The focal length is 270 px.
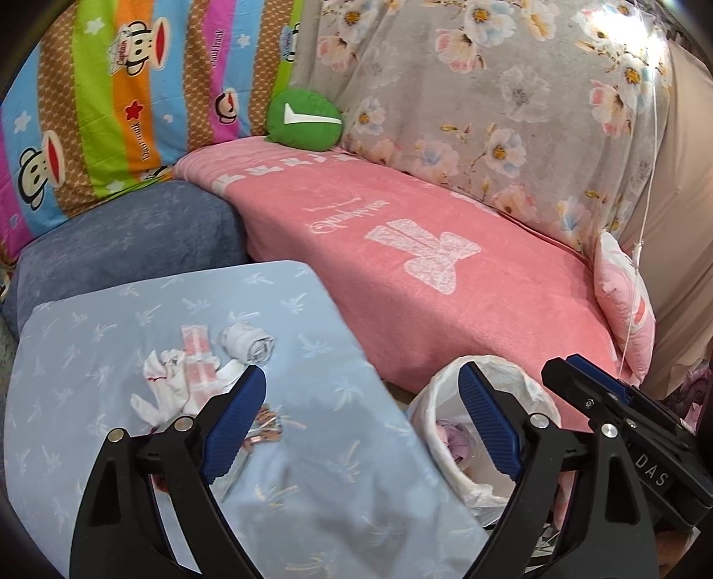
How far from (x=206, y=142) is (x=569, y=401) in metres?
1.18

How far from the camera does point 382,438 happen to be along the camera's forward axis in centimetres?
29.4

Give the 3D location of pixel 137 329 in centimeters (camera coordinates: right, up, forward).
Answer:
(-34.5, -6.0, 31.2)

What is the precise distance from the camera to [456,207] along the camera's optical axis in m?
0.84

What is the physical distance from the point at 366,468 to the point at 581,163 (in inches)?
40.61

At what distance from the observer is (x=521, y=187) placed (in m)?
0.81

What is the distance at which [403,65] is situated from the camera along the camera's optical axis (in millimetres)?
775

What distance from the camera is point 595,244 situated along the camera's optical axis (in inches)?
27.12

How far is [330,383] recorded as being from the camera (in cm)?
34.3

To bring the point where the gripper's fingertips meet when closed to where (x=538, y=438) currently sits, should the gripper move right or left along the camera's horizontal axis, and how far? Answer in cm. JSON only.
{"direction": "right", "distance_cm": 5.3}

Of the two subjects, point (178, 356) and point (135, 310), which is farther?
point (135, 310)

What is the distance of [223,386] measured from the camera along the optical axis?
0.29 m

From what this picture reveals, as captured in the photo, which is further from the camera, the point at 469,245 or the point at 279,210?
the point at 469,245

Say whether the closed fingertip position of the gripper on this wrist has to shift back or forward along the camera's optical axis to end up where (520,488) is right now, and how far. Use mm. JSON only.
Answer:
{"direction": "back", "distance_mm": 85}

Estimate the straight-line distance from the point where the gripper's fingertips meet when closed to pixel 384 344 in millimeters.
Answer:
410

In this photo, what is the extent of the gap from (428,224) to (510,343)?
38.9cm

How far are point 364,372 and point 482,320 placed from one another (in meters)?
0.23

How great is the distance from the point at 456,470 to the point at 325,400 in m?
0.18

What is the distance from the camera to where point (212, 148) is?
82.4 centimetres

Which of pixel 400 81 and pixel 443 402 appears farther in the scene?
pixel 400 81

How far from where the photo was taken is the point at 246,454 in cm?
24.2

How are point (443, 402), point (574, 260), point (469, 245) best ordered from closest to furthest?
point (443, 402)
point (469, 245)
point (574, 260)

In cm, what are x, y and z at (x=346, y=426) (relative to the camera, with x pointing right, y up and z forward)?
(-1.9, -16.3, 29.9)

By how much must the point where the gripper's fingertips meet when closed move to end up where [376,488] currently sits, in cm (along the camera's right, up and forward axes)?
(1.5, -18.2, 11.3)

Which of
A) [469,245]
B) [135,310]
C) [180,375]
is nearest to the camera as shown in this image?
[180,375]

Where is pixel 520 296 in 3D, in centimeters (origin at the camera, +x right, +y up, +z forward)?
(34.6, -1.2, 52.9)

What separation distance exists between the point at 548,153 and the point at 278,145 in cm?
105.3
